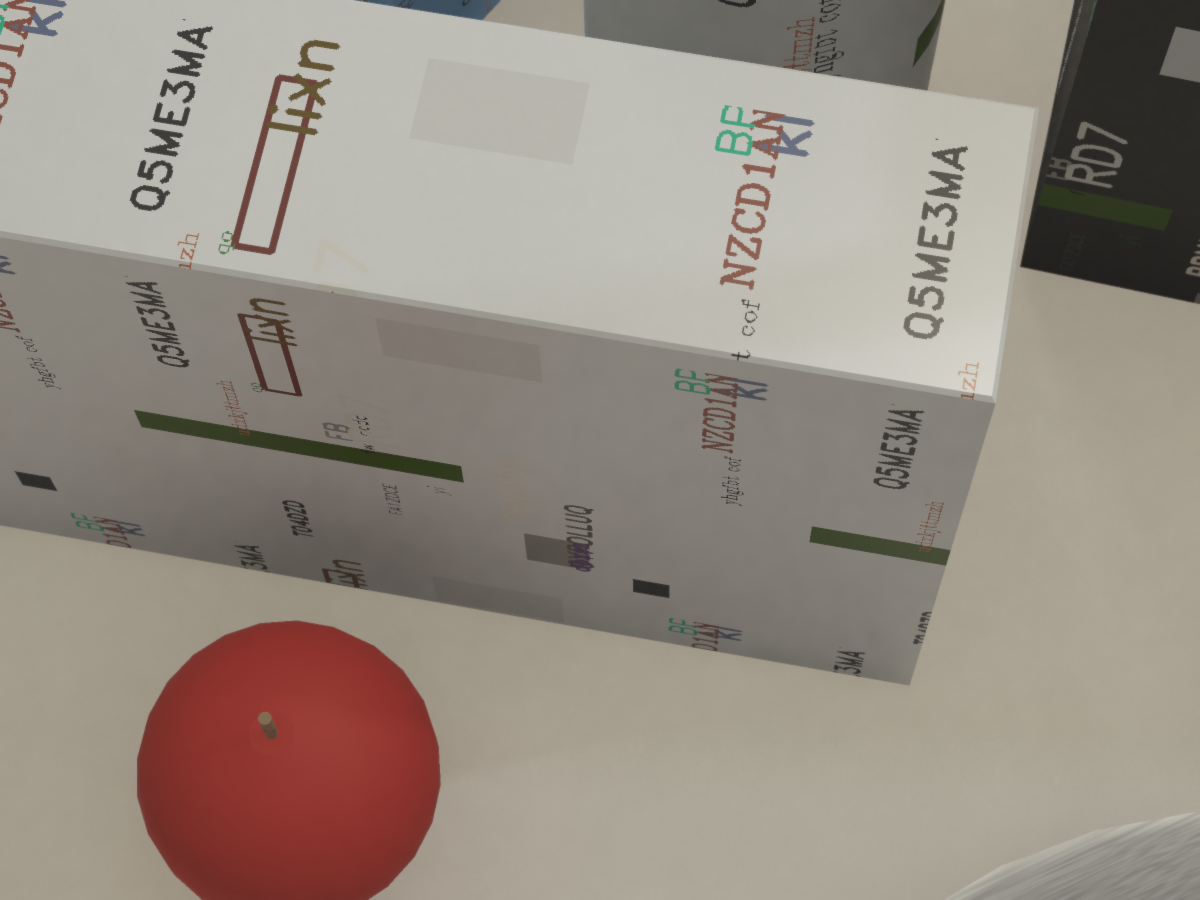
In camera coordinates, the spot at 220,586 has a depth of 0.589 meters.
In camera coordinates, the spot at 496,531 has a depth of 0.537 meters.
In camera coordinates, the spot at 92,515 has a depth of 0.576 meters.
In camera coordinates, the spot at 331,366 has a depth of 0.474 meters.
